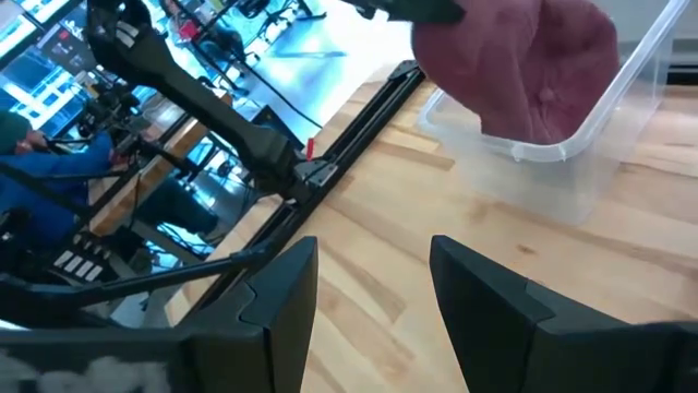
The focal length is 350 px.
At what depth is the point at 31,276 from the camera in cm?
140.3

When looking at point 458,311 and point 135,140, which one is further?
point 135,140

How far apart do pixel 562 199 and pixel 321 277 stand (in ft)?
1.148

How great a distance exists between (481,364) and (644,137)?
0.472m

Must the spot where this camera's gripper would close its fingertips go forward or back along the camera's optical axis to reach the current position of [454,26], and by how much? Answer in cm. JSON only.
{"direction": "forward", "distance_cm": 17.4}

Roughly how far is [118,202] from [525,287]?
5.412ft

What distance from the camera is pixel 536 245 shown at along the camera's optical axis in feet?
1.334

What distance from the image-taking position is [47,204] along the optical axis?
1.507 meters

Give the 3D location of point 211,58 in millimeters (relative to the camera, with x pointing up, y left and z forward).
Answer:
(1459, 1435, 3707)

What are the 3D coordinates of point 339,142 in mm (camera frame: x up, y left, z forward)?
(112, 16, 726)

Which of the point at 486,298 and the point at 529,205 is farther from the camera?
the point at 529,205

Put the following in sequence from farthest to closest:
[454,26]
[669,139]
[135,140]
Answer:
[135,140] > [669,139] > [454,26]

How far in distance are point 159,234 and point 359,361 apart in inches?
52.15

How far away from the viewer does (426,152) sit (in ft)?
1.963

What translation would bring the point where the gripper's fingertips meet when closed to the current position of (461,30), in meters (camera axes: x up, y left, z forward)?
(0.153, -0.081, 0.175)

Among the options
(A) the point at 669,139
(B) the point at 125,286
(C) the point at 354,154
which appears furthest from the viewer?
(C) the point at 354,154

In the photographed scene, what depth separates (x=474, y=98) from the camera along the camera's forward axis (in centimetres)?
32.4

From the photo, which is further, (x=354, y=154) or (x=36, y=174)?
(x=36, y=174)

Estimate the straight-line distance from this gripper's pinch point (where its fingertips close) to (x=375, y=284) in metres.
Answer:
0.401

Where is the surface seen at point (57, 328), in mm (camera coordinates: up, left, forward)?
(-181, 403, 487)

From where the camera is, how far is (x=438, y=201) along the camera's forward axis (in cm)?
52.1

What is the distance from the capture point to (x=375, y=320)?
46.2cm

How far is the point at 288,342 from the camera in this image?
0.069 m

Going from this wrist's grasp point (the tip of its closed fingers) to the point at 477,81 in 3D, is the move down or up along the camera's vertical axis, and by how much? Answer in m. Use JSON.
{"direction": "up", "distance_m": 0.120}

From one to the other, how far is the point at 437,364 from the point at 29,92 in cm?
358.6

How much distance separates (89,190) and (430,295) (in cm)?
179.8

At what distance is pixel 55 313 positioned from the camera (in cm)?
48.2
